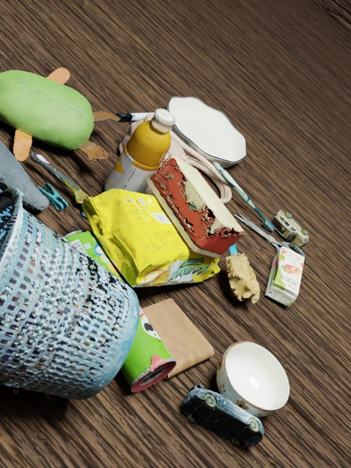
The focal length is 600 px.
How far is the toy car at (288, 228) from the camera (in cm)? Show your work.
Opposite edges: (275, 214), (305, 244)
Actual size across the view ≈ 8.9 cm
Size in pixels = √((305 − 275)² + (244 − 214)²) = 42 px
Distance from the camera = focal length × actual size ÷ size in pixels = 600 × 8.9 ÷ 42 = 127.1 cm
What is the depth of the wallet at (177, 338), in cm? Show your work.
Opposite edges: (166, 299), (191, 367)
Actual size across the view ≈ 10.8 cm
Size in pixels = √((191 − 166)² + (367 − 299)²) = 72 px
Distance from the camera = focal length × actual size ÷ size in pixels = 600 × 10.8 ÷ 72 = 90.0 cm
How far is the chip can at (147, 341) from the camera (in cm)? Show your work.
Opposite edges: (76, 230), (156, 383)
Actual size across the view ≈ 24.1 cm
Size in pixels = √((156 − 76)² + (383 − 230)²) = 173 px
Distance from the camera = focal length × actual size ÷ size in pixels = 600 × 24.1 ÷ 173 = 83.6 cm
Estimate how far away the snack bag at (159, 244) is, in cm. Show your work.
Opposite edges: (100, 193), (192, 283)
Actual size across the view ≈ 20.4 cm
Size in pixels = √((192 − 100)² + (283 − 193)²) = 129 px
Distance from the camera = focal length × actual size ÷ size in pixels = 600 × 20.4 ÷ 129 = 94.9 cm
